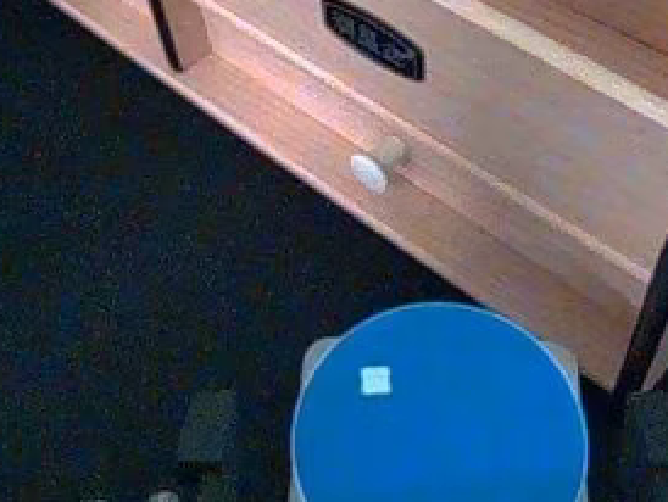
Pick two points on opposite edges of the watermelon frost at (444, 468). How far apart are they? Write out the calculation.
Real size ≈ 5.2 cm
Edge pixels: (291, 471), (588, 466)
Size in pixels = √((588 − 291)² + (471 − 466)²) = 297 px
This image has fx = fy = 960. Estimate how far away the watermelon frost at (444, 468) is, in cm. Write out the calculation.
Depth = focal length × real size ÷ size in pixels = 960 × 5.2 ÷ 297 = 16.8 cm
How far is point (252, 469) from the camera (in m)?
0.229
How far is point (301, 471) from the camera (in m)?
0.168
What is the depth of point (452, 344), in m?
0.183
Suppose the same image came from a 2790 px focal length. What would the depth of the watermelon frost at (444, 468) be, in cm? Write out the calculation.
Depth = focal length × real size ÷ size in pixels = 2790 × 5.2 ÷ 297 = 48.8 cm
